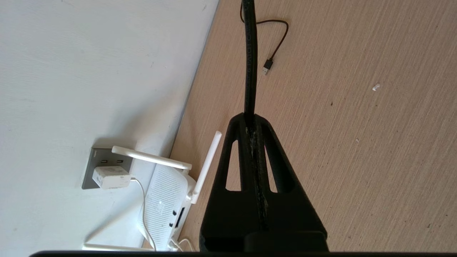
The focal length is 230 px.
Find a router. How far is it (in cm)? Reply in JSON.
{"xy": [164, 206], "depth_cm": 50.7}
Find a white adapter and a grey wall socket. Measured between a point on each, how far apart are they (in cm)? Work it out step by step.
White adapter: pixel (110, 177), depth ≈ 43.3 cm
Grey wall socket: pixel (89, 171), depth ≈ 43.9 cm
Offset across the image ≈ 4.4 cm
Depth offset = 43.9 - 43.3 = 0.6 cm
Total distance = √(offset across the image² + depth offset²) = √(4.4² + 0.6²) = 4.4 cm
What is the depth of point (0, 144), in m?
0.338
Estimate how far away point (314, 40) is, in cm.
39.1
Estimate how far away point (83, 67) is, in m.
0.381
